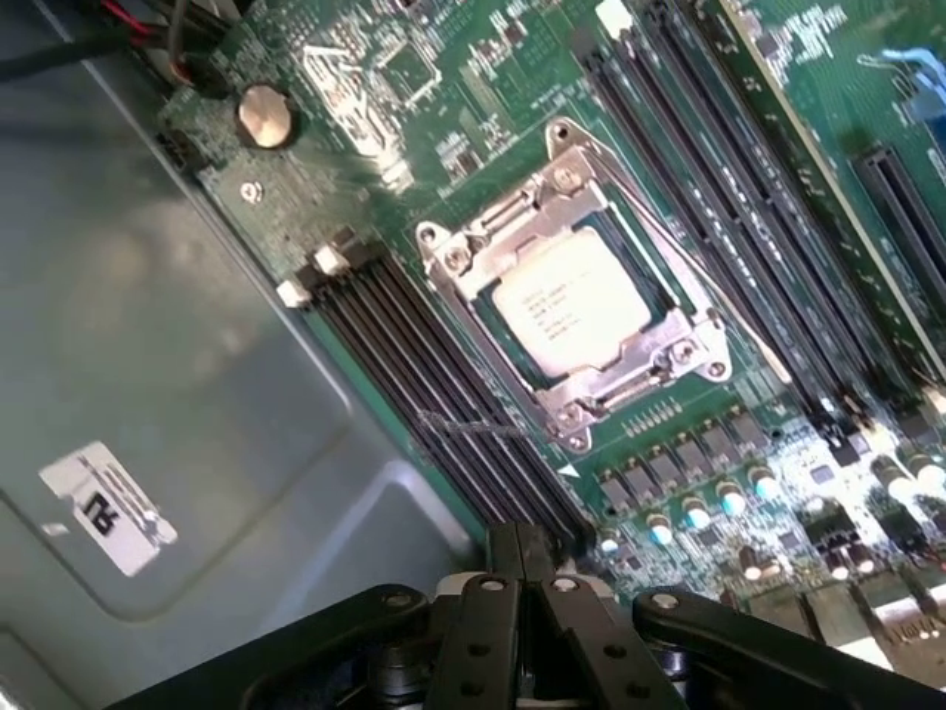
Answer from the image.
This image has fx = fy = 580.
Q: From this vantage point, how far off is the cpu @ (575, 305)? Tell me briefly.
A: Approximately 197 millimetres.
Q: From this vantage point, how far off is the metal-framed socket @ (445, 252)? Tell me briefly.
A: Approximately 204 millimetres.
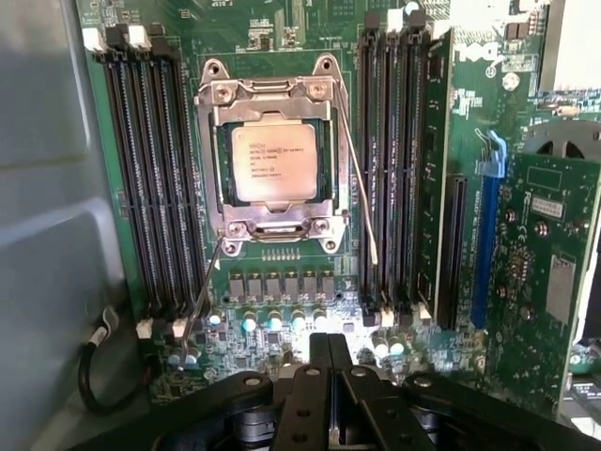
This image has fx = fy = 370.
Q: From this vantage point, how far off is the motherboard @ (282, 38)? Tell me briefly.
A: Approximately 181 millimetres.
Q: From this vantage point, how far off is the chip @ (274, 162)? Tell me briefly.
A: Approximately 190 millimetres.
